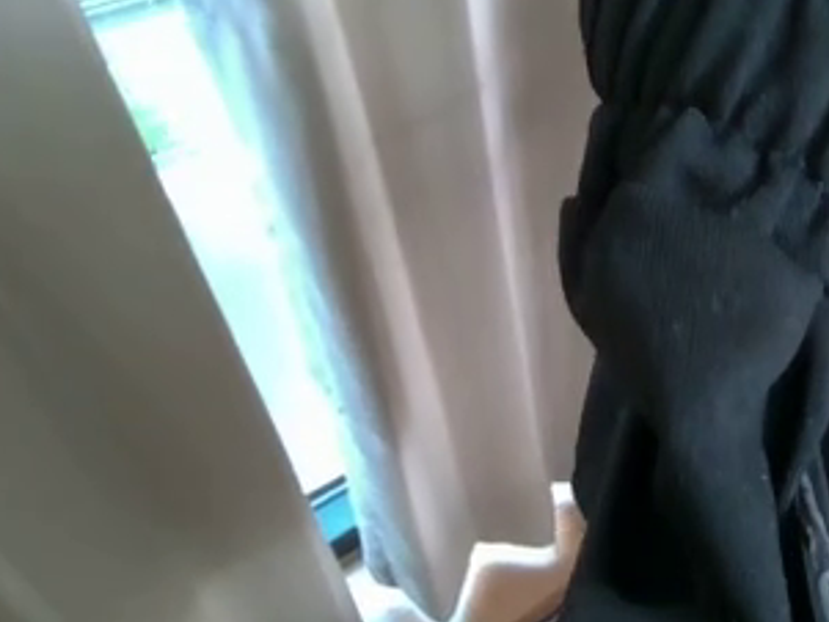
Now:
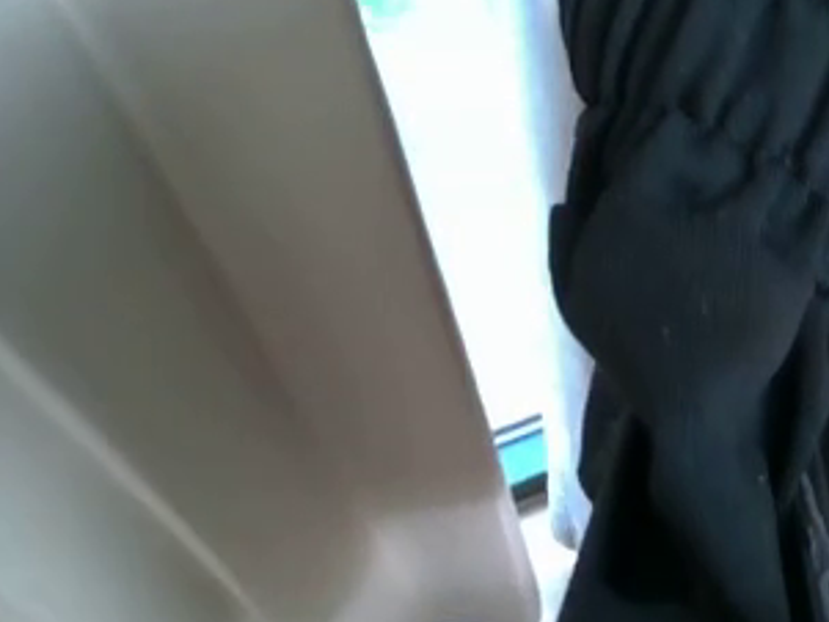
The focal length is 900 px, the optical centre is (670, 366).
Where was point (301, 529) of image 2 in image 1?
[121, 586]
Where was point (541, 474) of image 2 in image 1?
[352, 530]
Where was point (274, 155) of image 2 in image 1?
[58, 225]
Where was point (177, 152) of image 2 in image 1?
out of view
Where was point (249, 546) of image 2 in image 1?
[72, 604]
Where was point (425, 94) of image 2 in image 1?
[184, 164]
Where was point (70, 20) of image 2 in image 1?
out of view
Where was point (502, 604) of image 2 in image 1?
out of view
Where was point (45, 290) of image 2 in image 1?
out of view
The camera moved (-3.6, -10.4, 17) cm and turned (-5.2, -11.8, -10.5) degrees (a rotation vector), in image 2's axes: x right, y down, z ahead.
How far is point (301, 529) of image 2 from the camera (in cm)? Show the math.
In image 1: (121, 586)
Lens distortion: small
Without the rotation = (121, 586) rotated by (5.2, 11.8, 10.5) degrees = (335, 408)
Disparity in y = 408 − 529 = -121 px
Pixels from centre = 408 − 366 = 42 px
Depth = (focal length × move down − pixels from centre × move ahead) ÷ disparity = (900 × (-10.4) − 42 × 17) ÷ (-121) = (-9360 − 714) ÷ (-121) = -10074 ÷ (-121) = 83.3 cm
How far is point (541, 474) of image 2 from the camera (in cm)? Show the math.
In image 1: (352, 530)
Lens distortion: small
Without the rotation = (352, 530) rotated by (5.2, 11.8, 10.5) degrees = (535, 400)
Disparity in y = 400 − 474 = -74 px
Pixels from centre = 400 − 366 = 34 px
Depth = (focal length × move down − pixels from centre × move ahead) ÷ disparity = (900 × (-10.4) − 34 × 17) ÷ (-74) = (-9360 − 578) ÷ (-74) = -9938 ÷ (-74) = 134.3 cm
